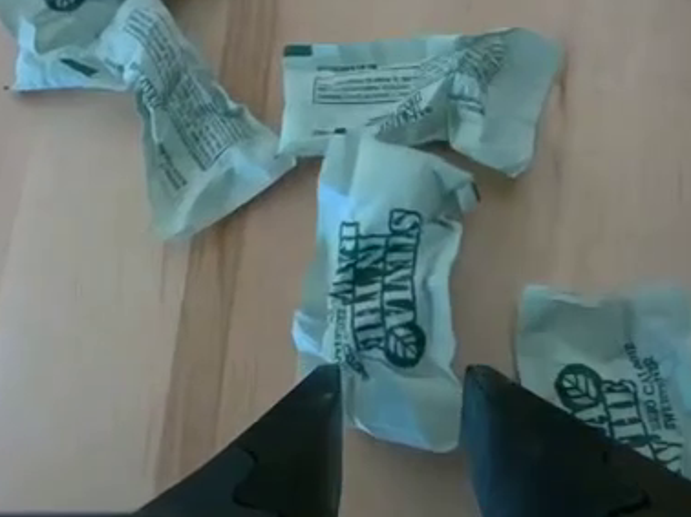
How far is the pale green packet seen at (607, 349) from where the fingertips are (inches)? Approximately 1.4 in
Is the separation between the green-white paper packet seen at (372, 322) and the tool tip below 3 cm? Yes
